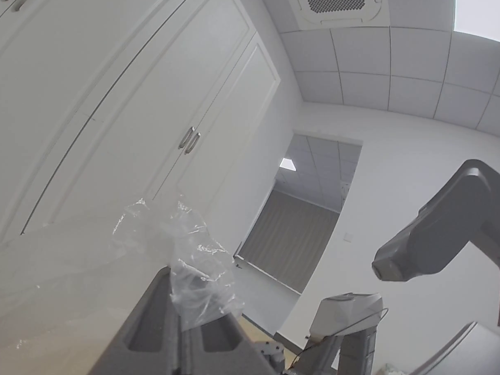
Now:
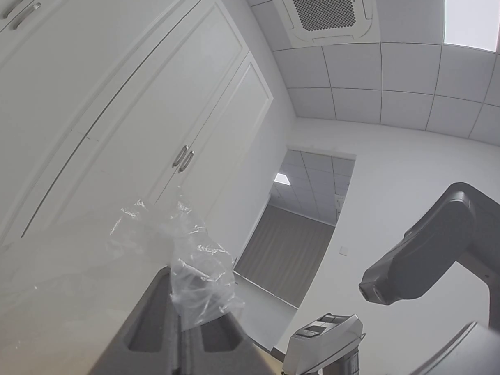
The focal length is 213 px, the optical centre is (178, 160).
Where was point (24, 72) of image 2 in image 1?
[27, 54]
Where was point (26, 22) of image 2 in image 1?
[27, 4]
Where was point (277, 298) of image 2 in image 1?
[280, 283]
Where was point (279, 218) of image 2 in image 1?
[284, 203]
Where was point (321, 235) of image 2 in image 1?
[326, 221]
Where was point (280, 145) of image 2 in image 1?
[286, 129]
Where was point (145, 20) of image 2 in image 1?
[149, 0]
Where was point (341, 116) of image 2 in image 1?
[349, 101]
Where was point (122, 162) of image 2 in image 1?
[128, 144]
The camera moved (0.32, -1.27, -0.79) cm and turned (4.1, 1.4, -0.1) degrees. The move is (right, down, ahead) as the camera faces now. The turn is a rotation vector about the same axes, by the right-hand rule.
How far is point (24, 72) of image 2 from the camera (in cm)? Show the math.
Same point in image 1: (27, 54)
Lens distortion: too large to triangulate
Estimated depth ≈ 49.6 cm
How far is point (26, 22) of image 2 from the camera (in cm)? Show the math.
Same point in image 1: (27, 4)
Lens distortion: too large to triangulate
Estimated depth ≈ 46.2 cm
